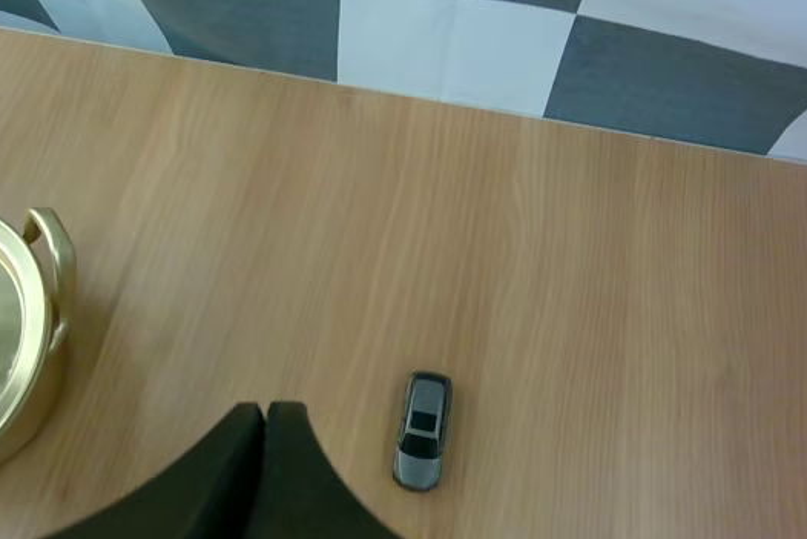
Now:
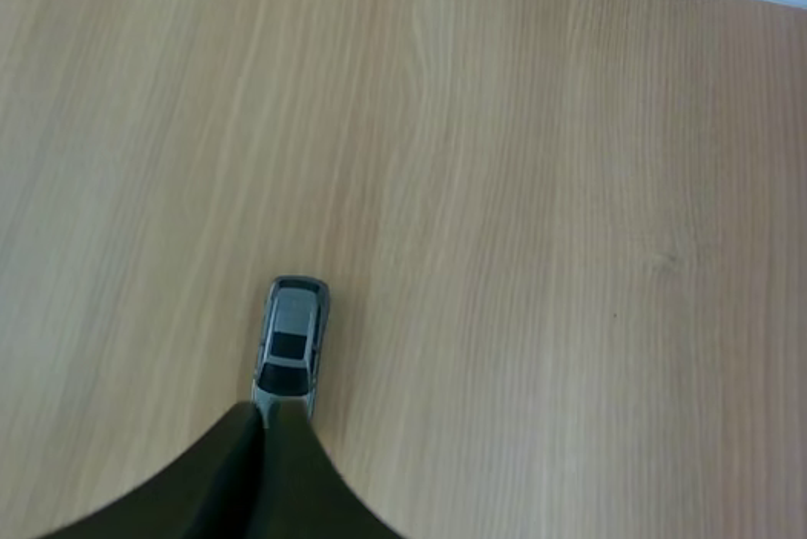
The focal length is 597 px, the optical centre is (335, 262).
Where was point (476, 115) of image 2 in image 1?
[563, 255]
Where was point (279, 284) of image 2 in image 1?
[416, 377]
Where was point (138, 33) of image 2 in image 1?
[316, 195]
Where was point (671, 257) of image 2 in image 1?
[727, 369]
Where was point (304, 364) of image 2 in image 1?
[434, 436]
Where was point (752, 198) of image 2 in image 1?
[799, 323]
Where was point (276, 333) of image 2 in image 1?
[415, 412]
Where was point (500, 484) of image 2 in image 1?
out of view
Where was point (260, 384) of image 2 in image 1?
[402, 449]
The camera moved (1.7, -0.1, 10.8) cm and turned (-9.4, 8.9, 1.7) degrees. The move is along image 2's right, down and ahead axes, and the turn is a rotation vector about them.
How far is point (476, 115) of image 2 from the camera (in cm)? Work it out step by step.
In image 1: (563, 255)
Lens distortion: small
Corrected for the turn = (563, 255) rotated by (9.4, -8.9, -1.7) degrees = (463, 153)
Parallax in y = 153 - 115 = 38 px
Pixels from centre = 153 - 262 = -109 px
Depth = (focal length * move down - pixels from centre * move ahead) / parallax = (597 * (-0.1) - (-109) * 10.8) / 38 = (-59.7 - (-1177.2)) / 38 = 1117.5 / 38 = 29.4 cm
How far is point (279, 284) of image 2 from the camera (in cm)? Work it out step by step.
In image 1: (416, 377)
Lens distortion: small
Corrected for the turn = (416, 377) rotated by (9.4, -8.9, -1.7) degrees = (324, 276)
Parallax in x = 324 - 279 = 45 px
Pixels from centre = 324 - 335 = -11 px
Depth = (focal length * move right - pixels from centre * move ahead) / parallax = (597 * 1.7 - (-11) * 10.8) / 45 = (1014.9 - (-118.8)) / 45 = 1133.7 / 45 = 25.2 cm
